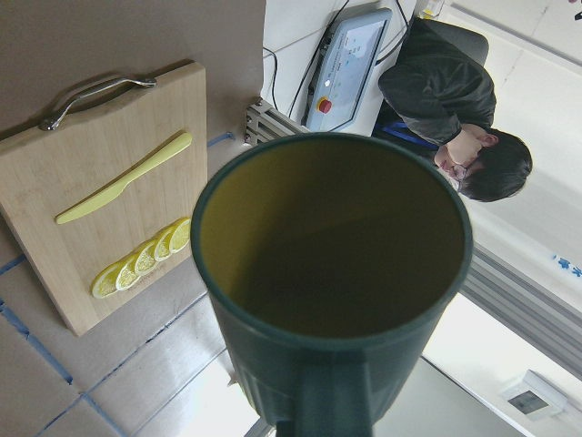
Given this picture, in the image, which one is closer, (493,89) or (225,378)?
(493,89)

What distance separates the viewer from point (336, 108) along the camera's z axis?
102.0cm

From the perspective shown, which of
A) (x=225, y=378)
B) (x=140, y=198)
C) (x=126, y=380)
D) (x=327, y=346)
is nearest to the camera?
(x=327, y=346)

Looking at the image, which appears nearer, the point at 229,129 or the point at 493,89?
the point at 229,129

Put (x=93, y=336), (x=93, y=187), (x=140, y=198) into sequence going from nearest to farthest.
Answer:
(x=93, y=187) → (x=140, y=198) → (x=93, y=336)

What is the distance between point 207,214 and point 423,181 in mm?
68

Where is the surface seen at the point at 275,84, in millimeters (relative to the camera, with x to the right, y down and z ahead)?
(-29, -260, 805)

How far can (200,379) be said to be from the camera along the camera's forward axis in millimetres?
1193

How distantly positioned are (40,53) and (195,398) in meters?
1.154

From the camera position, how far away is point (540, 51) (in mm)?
2032

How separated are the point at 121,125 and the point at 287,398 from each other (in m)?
0.380

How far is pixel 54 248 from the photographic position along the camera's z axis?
450mm

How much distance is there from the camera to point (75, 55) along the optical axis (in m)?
0.360

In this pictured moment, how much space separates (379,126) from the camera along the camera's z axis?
1503 mm

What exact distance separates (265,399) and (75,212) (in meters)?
0.391

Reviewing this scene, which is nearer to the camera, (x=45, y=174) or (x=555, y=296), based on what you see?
(x=45, y=174)

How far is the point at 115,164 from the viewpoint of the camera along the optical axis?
0.447m

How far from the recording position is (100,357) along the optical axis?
69.2 centimetres

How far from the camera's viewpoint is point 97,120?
0.398 meters

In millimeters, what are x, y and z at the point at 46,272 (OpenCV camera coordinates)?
(-268, 57, 463)

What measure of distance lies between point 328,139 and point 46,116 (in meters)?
0.332

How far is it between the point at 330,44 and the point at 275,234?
0.762 metres

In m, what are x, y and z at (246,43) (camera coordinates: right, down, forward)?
(-0.054, -0.217, 0.516)
